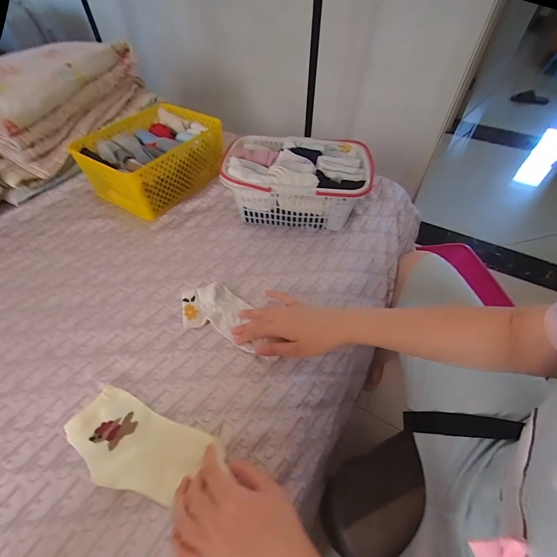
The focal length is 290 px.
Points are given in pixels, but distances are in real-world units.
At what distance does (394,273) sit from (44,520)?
0.624 meters

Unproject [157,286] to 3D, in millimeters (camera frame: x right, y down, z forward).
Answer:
(-212, 14, 502)

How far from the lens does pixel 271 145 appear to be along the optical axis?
620 millimetres

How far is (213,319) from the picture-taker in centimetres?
46.0

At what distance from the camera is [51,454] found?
34.6 cm

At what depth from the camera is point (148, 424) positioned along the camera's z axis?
1.178 ft

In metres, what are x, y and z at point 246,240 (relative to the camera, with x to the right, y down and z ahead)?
(-0.063, -0.075, 0.572)

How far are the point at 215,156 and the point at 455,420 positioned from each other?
27.39 inches

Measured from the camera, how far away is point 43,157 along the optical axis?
0.634 meters

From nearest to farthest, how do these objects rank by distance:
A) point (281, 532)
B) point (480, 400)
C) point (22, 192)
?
point (281, 532)
point (480, 400)
point (22, 192)

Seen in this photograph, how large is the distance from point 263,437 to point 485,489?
0.856ft

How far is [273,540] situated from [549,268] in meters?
1.415

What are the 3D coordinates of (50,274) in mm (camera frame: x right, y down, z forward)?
(-411, -6, 518)

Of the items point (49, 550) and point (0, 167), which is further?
point (0, 167)

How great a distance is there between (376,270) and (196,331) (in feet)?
1.152

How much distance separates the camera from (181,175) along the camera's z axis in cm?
62.2

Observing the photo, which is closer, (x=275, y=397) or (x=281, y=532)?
(x=281, y=532)

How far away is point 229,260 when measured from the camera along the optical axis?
0.540 m

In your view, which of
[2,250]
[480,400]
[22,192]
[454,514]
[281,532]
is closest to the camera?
[281,532]

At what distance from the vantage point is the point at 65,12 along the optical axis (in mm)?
1238

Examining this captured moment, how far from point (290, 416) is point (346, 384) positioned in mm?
133

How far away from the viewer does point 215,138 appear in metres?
0.656

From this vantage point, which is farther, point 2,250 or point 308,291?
point 2,250
